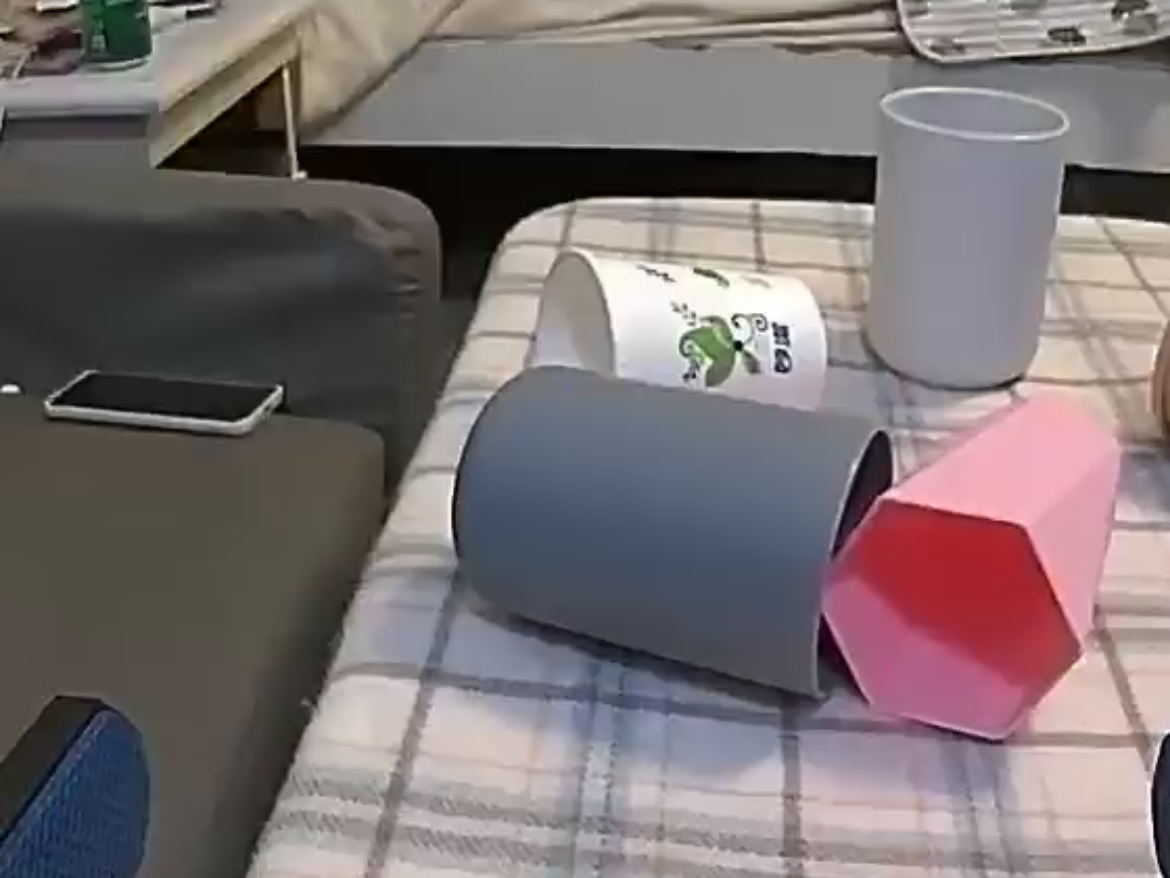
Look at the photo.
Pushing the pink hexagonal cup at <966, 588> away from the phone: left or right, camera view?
Right

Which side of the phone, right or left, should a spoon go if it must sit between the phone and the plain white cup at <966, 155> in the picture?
Right

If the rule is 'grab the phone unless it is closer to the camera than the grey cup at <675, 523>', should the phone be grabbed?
Yes

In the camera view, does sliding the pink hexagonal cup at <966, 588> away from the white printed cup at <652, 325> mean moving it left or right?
Right

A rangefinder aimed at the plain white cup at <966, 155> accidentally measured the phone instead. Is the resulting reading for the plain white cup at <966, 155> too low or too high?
Too high

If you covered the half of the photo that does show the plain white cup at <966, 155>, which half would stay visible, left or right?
Left

